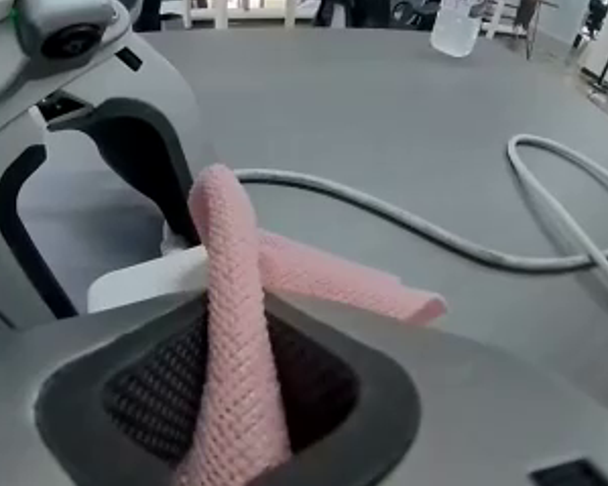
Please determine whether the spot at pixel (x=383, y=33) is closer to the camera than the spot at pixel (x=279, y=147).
no
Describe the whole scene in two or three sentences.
A pink, knit-textured piece rises from a dark, rounded opening in the foreground and seems to bend over behind it. Grey and black robotic parts are on the left, and a pale cable curves across a grey tabletop. A clear container stands near the far edge of the table, with a cluttered room beyond.
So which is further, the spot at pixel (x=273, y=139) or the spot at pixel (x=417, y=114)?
The more distant is the spot at pixel (x=417, y=114).
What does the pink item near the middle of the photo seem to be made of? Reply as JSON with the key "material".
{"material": "knitted fabric"}
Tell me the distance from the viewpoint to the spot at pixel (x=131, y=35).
It's about 3.4 in away.
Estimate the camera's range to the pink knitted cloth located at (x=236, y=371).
Somewhere near 3.3 in.
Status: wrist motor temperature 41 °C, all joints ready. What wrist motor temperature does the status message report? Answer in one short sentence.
The wrist motor temperature is 41 °C.
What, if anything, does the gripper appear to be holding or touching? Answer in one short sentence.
It appears to be touching a soft, pink, textured piece of material.
